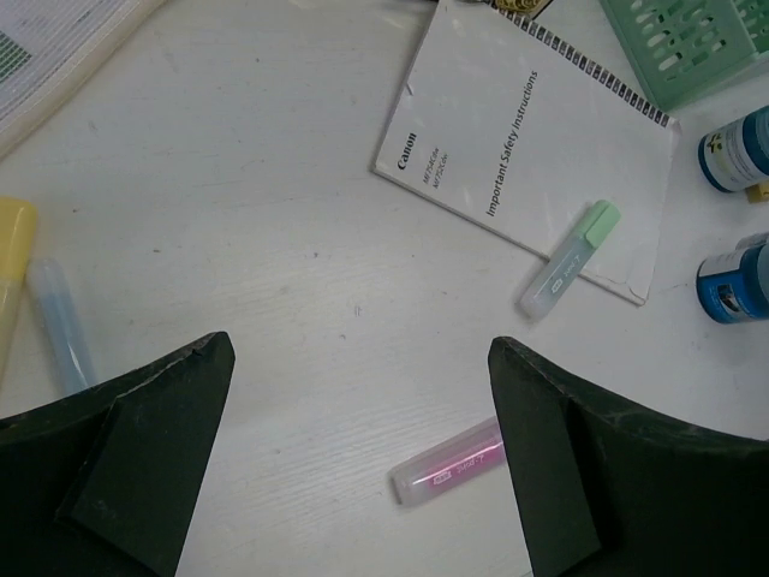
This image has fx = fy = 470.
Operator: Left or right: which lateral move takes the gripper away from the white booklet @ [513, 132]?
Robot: left
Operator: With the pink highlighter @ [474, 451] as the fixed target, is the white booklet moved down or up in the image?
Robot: down
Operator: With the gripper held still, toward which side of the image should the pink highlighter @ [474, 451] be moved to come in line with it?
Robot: left
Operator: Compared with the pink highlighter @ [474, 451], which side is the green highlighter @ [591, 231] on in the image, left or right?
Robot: right
